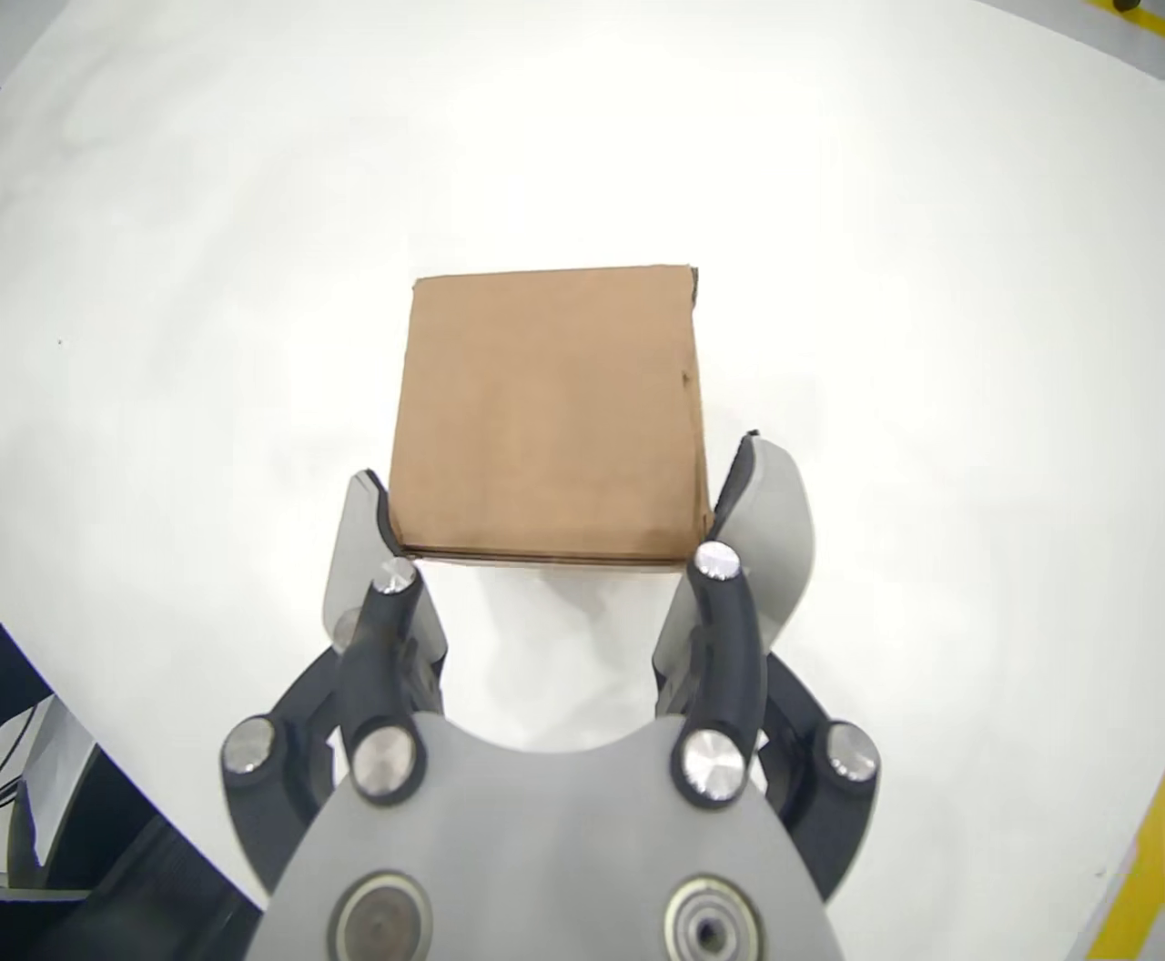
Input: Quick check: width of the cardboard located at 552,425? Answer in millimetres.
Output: 79
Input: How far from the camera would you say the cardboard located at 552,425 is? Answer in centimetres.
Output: 11
